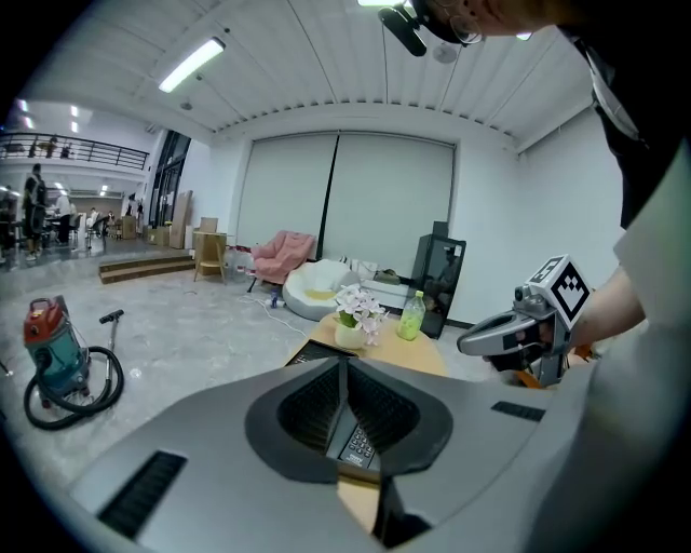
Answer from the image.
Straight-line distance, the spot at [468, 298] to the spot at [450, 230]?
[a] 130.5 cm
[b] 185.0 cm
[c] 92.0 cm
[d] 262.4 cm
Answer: c
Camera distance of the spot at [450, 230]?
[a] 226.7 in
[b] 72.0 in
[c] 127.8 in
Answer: b
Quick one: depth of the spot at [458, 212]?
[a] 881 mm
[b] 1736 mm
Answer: b
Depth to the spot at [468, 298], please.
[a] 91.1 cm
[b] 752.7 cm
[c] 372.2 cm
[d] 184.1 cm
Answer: d
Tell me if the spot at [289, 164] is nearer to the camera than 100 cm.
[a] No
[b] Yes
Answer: a
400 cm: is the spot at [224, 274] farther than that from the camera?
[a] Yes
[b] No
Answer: b
